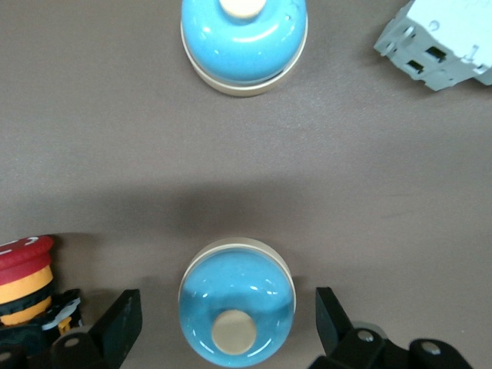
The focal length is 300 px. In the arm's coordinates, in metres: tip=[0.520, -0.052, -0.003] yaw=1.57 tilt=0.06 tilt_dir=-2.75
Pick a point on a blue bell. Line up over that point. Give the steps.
Blue bell: at (236, 307)
Going straight down, the gripper lands at: (228, 293)
Error right in the picture ≈ 0.006 m
Error up in the picture ≈ 0.006 m (measured in the arm's xy plane; from this camera angle, the point appears below the landing spot)
Picture right, in the arm's axes = (cos(yaw), sin(yaw)) = (cos(1.57), sin(1.57)) = (0.001, 1.000)
Picture up, in the arm's axes = (-sin(yaw), cos(yaw)) = (-1.000, 0.001)
Move = error right × picture right + error up × picture up = 0.006 × (0.001, 1.000) + 0.006 × (-1.000, 0.001) = (-0.006, 0.006) m
Goal = tip + move = (0.520, -0.052) + (-0.006, 0.006) = (0.514, -0.046) m
Distance to move = √((-0.006)² + 0.006²) = 0.008 m
Lined up before moving (within 0.02 m)? 0.008 < 0.02, so yes
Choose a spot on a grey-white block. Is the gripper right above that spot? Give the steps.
Grey-white block: at (443, 50)
Going straight down, the gripper lands at: (228, 293)
Error right in the picture ≈ 0.098 m
Error up in the picture ≈ 0.119 m
Picture right, in the arm's axes = (cos(yaw), sin(yaw)) = (cos(1.57), sin(1.57)) = (0.001, 1.000)
Picture up, in the arm's axes = (-sin(yaw), cos(yaw)) = (-1.000, 0.001)
Move = error right × picture right + error up × picture up = 0.098 × (0.001, 1.000) + 0.119 × (-1.000, 0.001) = (-0.119, 0.098) m
Goal = tip + move = (0.520, -0.052) + (-0.119, 0.098) = (0.401, 0.046) m
Distance to move = √((-0.119)² + 0.098²) = 0.154 m
Lined up (within 0.02 m)? 0.154 ≥ 0.02, so no
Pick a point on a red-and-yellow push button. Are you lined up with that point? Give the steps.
Red-and-yellow push button: at (27, 280)
Going straight down, the gripper lands at: (228, 293)
Error right in the picture ≈ -0.096 m
Error up in the picture ≈ 0.017 m
Picture right, in the arm's axes = (cos(yaw), sin(yaw)) = (cos(1.57), sin(1.57)) = (0.001, 1.000)
Picture up, in the arm's axes = (-sin(yaw), cos(yaw)) = (-1.000, 0.001)
Move = error right × picture right + error up × picture up = -0.096 × (0.001, 1.000) + 0.017 × (-1.000, 0.001) = (-0.017, -0.096) m
Goal = tip + move = (0.520, -0.052) + (-0.017, -0.096) = (0.503, -0.148) m
Distance to move = √((-0.017)² + (-0.096)²) = 0.097 m
Lined up (within 0.02 m)? 0.097 ≥ 0.02, so no
